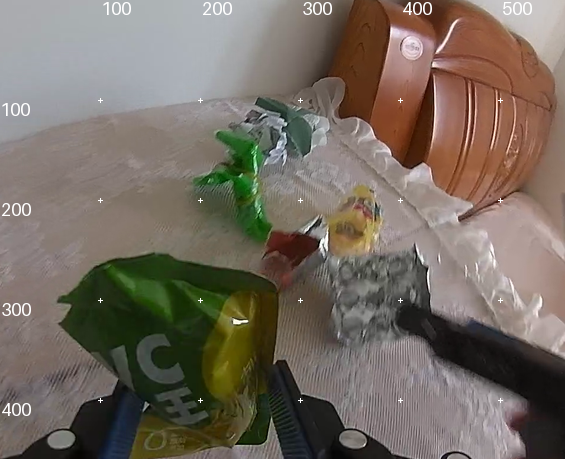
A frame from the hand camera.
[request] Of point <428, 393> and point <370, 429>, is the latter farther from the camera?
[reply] No.
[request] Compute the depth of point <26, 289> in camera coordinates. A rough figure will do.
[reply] 8 in.
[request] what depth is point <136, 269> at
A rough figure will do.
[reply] 3 in.
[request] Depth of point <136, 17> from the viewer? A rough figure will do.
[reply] 13 in.
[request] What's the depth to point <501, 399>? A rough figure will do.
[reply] 11 in.
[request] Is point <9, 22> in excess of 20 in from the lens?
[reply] No.
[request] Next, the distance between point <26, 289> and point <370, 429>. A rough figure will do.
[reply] 10 in.
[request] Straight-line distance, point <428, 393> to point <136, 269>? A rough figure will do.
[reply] 10 in.
